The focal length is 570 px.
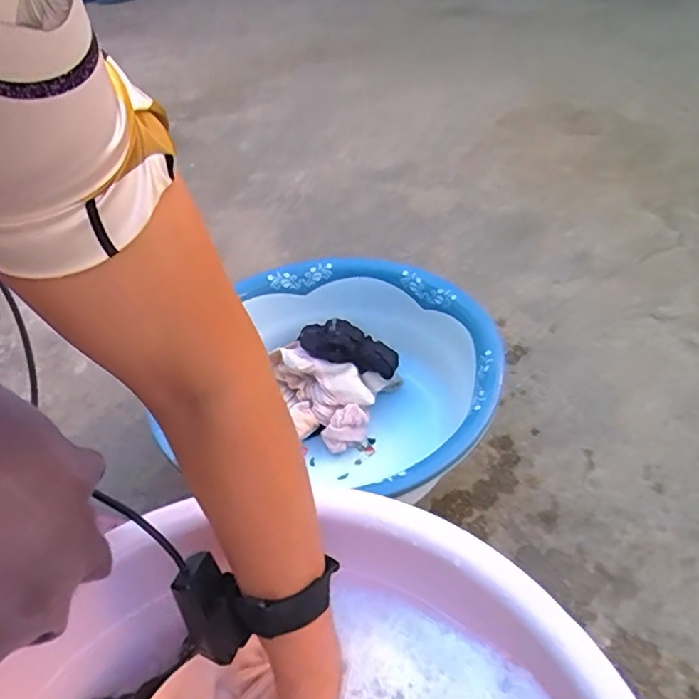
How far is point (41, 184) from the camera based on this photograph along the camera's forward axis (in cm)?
20.2

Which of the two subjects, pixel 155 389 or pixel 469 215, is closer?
pixel 155 389

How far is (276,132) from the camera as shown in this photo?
148.9cm

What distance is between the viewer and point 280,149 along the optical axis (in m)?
1.453

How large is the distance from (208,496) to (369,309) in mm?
453

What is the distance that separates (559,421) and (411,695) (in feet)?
1.364

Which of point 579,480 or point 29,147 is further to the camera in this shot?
point 579,480

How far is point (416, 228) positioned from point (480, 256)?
17.2 centimetres

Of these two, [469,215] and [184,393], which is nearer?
[184,393]

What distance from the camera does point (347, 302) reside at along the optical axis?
2.503 ft

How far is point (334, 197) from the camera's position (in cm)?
121.9

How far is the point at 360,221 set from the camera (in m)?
1.155

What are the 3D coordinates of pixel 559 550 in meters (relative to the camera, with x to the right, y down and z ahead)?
(0.212, 0.203, 0.573)

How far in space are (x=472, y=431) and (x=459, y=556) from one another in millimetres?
152

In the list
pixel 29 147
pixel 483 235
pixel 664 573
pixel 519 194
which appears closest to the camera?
pixel 29 147

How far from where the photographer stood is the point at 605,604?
53.1 centimetres

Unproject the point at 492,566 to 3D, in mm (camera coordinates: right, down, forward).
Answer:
(97, 147, 383)

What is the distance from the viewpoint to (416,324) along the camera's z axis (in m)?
0.735

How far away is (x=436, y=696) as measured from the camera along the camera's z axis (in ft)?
1.227

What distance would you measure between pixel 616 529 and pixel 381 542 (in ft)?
1.011

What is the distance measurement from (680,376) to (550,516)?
292mm

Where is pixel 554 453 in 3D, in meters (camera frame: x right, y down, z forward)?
(0.242, 0.123, 0.667)

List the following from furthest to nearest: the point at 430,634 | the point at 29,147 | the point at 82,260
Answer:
1. the point at 430,634
2. the point at 82,260
3. the point at 29,147
